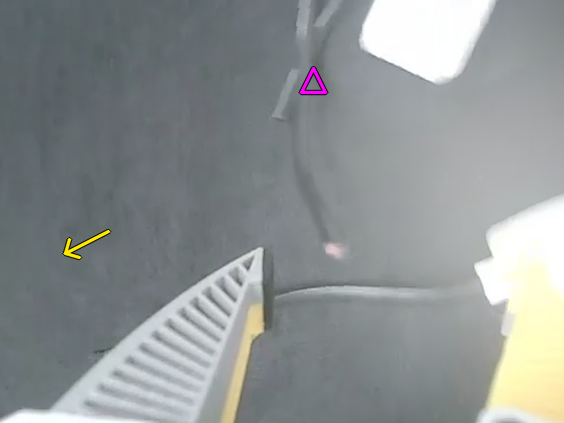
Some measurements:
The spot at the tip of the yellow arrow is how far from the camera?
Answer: approximately 19.0 cm
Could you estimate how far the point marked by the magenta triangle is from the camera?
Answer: approximately 17.2 cm
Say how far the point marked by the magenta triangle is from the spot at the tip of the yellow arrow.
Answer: approximately 10.7 cm
